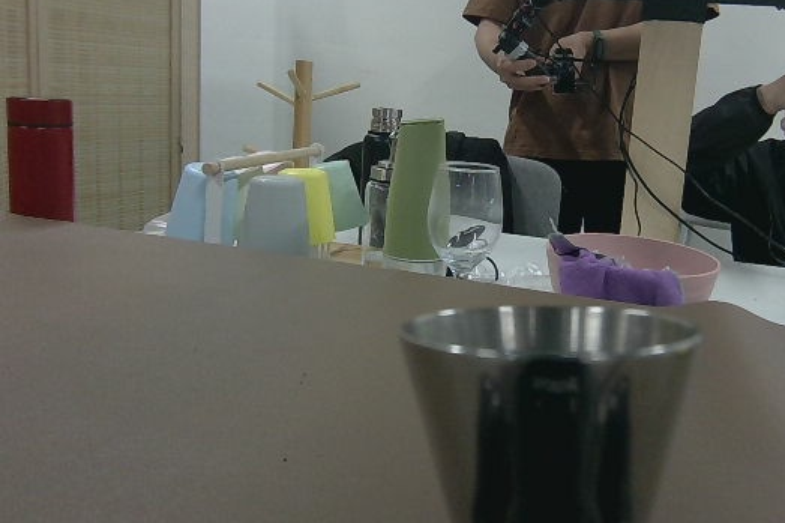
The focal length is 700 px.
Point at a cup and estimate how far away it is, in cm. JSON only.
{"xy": [548, 402], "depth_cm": 17.5}
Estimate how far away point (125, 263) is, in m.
0.595
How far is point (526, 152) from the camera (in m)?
1.647
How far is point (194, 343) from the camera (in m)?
0.440
